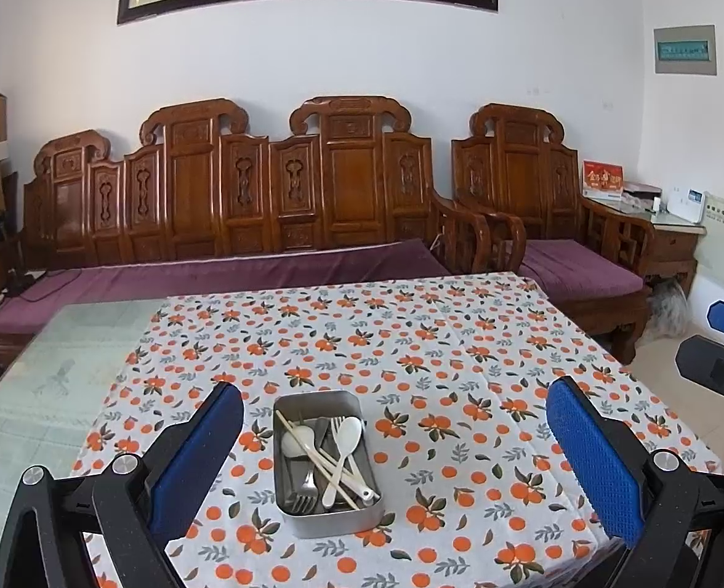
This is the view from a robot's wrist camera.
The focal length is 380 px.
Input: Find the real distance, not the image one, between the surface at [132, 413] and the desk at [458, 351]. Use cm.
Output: 62.3 cm
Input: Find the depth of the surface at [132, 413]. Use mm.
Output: 548 mm
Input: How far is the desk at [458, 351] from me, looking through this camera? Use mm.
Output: 720 mm
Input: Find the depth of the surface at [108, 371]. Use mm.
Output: 646 mm
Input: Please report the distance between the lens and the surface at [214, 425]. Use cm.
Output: 9.8 cm
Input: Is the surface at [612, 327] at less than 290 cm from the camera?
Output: Yes
